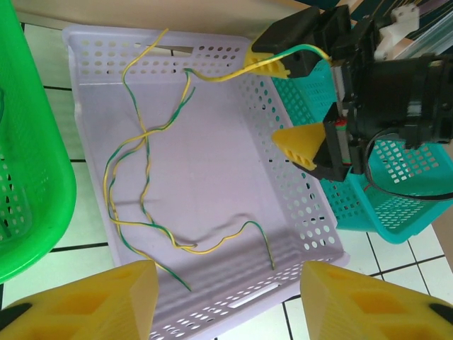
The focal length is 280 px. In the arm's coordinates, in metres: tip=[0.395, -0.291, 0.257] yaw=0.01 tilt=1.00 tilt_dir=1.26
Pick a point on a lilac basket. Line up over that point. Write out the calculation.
Lilac basket: at (297, 205)
Where the gripper would land: (125, 299)
Gap right in the image: about 0.205 m
Gap up in the image: about 0.121 m
Image right, in the arm's axes = (cos(yaw), sin(yaw)) = (cos(0.01), sin(0.01)) = (1.000, 0.010)
Image up, in the arm's axes = (-sin(yaw), cos(yaw)) = (-0.010, 1.000)
Move = gap right * image right + gap up * image up = 0.205 * (1.000, 0.010) + 0.121 * (-0.010, 1.000) = (0.204, 0.123) m
New position = tip + move = (0.395, -0.291) + (0.204, 0.123) = (0.599, -0.168) m
Distance to move = sqrt(0.204^2 + 0.123^2) = 0.238 m
Lined up before the move (within 0.02 m)? 0.238 >= 0.02, so no
